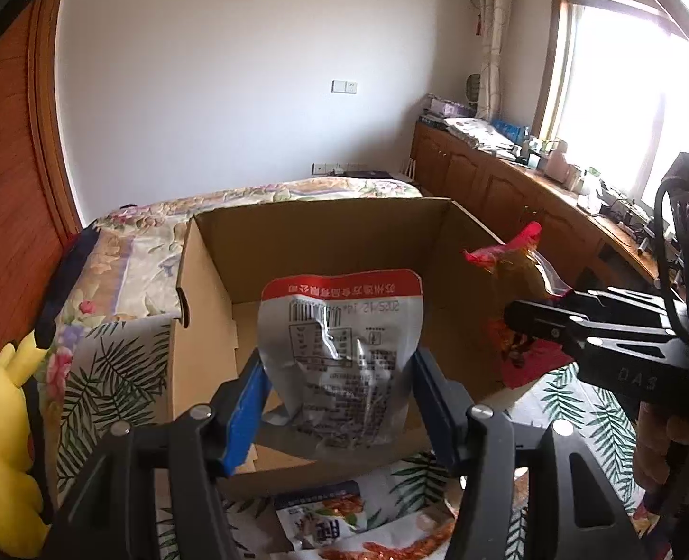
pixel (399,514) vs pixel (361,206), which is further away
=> Pixel (361,206), I'd say.
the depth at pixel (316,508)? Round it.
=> Roughly 16cm.
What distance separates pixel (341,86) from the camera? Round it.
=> Close to 157cm.
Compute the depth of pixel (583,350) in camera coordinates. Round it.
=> Somewhere near 8cm.
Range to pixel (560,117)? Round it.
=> Its depth is about 121cm.
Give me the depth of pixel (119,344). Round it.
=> 26cm or so.
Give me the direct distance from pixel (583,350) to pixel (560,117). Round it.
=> 197cm
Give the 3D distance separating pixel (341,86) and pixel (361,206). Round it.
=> About 172cm, straight-line.
